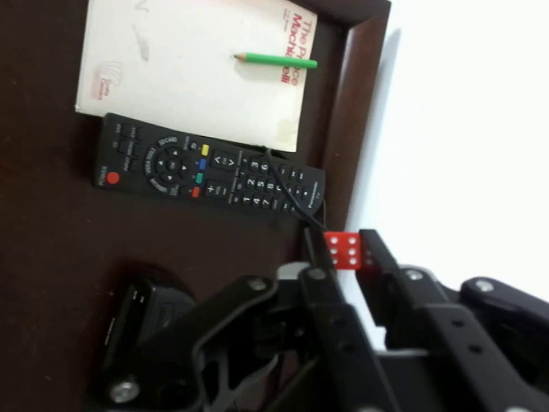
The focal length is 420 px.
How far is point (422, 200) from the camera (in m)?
0.42
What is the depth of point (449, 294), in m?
0.13
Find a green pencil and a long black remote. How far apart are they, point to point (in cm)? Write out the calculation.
Green pencil: pixel (250, 58), depth ≈ 33.8 cm
Long black remote: pixel (159, 162), depth ≈ 29.6 cm
Difference in the image plane ≈ 10.9 cm
Depth difference = 33.8 - 29.6 = 4.2 cm
Straight-line distance = sqrt(difference in the image plane^2 + depth difference^2) = sqrt(10.9^2 + 4.2^2) = 11.7 cm
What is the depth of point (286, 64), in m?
0.36
